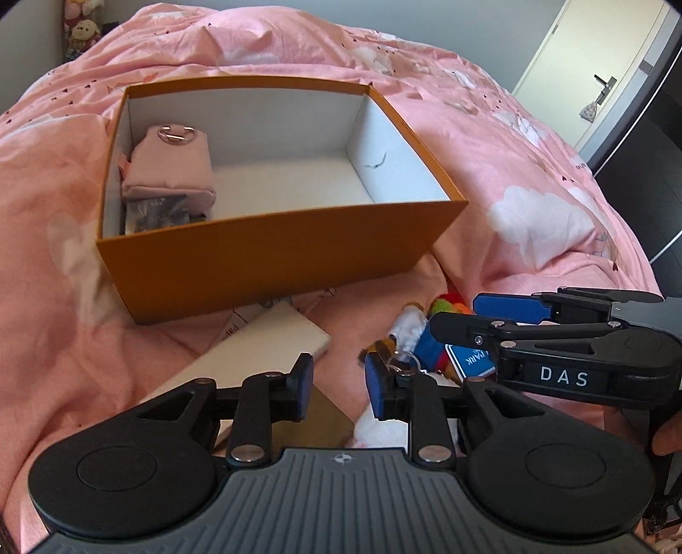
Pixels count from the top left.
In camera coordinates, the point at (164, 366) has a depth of 211 mm.
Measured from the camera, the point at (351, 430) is 220 mm away.
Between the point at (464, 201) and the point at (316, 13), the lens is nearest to the point at (464, 201).
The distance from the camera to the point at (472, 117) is 488 mm.
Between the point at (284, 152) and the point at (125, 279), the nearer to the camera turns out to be the point at (125, 279).
